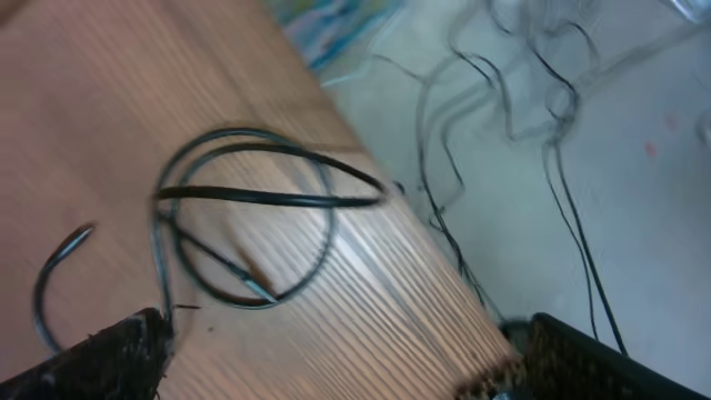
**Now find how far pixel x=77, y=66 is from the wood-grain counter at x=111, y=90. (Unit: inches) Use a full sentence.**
The distance of the wood-grain counter at x=111, y=90 from pixel x=77, y=66 is about 1.1 in.

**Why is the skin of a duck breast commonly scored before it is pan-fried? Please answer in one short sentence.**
Scoring helps the fat to render and the skin to become crisp.

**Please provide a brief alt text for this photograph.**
Looped black cable on a wood-grain surface

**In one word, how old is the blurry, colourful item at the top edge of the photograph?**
Unknown

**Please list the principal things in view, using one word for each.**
Cable, wires, wood, floor, gripper

